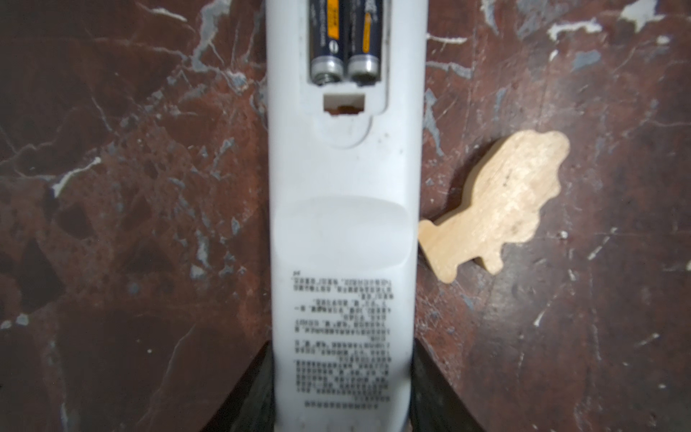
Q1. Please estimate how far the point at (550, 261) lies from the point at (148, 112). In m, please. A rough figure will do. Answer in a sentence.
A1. Going straight from the point at (550, 261) to the point at (148, 112) covers 0.16 m.

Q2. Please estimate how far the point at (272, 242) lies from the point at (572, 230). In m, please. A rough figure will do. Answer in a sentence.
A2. Going straight from the point at (272, 242) to the point at (572, 230) covers 0.11 m.

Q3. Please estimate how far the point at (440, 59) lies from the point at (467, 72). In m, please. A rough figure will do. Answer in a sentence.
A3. Going straight from the point at (440, 59) to the point at (467, 72) covers 0.01 m.

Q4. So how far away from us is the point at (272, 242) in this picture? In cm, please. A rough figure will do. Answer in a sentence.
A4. The z-distance from the camera to the point at (272, 242) is 8 cm.

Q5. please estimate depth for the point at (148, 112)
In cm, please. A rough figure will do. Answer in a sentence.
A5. Along the camera's viewing axis, the point at (148, 112) is 10 cm out.

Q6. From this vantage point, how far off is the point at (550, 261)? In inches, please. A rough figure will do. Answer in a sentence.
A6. In camera coordinates, the point at (550, 261) has a depth of 4 in.

